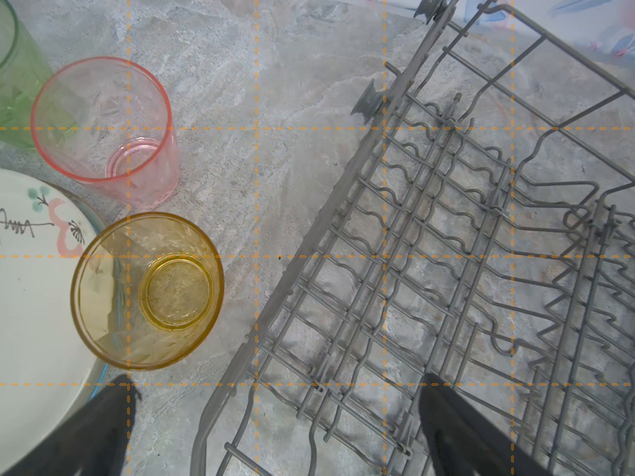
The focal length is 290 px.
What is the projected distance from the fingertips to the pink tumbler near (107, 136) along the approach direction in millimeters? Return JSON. {"value_mm": 217}
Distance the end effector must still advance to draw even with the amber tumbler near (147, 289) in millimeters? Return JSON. {"value_mm": 136}
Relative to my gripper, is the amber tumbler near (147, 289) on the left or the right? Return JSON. {"value": "left"}
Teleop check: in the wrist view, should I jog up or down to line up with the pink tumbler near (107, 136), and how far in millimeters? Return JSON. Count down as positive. {"down_mm": -34}
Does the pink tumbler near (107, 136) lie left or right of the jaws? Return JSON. {"value": "left"}
